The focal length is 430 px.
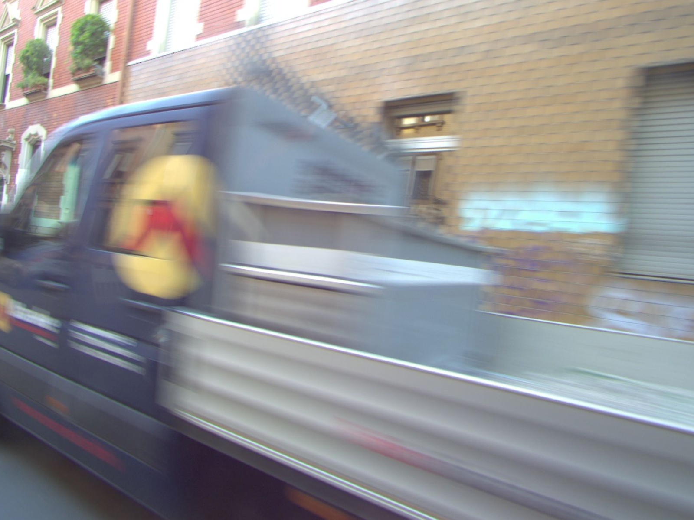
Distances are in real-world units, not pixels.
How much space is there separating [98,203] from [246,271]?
1.16 metres

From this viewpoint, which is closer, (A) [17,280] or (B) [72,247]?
(B) [72,247]

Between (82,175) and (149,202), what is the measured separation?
23.5 inches

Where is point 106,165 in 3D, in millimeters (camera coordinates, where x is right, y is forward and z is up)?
(-1275, 2263, 485)

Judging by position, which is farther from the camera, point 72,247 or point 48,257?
point 48,257

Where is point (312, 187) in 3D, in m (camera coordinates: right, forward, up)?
(-0.18, 2.31, 0.37)

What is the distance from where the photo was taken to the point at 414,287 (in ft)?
6.00

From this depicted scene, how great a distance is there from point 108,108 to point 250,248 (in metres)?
1.40

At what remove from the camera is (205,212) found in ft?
6.31

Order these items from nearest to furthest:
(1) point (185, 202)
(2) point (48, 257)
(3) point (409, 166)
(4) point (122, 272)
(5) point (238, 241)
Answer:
(5) point (238, 241) → (1) point (185, 202) → (4) point (122, 272) → (2) point (48, 257) → (3) point (409, 166)

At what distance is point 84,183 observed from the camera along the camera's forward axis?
2.29 metres

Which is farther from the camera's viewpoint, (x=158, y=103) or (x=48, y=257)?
(x=48, y=257)

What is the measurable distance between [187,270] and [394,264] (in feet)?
2.97

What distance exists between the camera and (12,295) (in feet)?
8.49

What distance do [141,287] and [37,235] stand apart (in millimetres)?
1356

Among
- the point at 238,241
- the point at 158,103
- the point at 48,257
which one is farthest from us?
the point at 48,257

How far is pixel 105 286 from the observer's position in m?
2.07

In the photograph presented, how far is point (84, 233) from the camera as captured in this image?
7.37 feet

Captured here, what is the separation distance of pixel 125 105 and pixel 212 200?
3.01ft

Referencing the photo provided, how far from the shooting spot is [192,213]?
74.5 inches

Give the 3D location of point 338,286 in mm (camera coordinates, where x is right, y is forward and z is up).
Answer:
(-27, 1498, -89)

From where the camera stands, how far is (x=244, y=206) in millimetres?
1575

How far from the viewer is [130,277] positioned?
6.59 feet
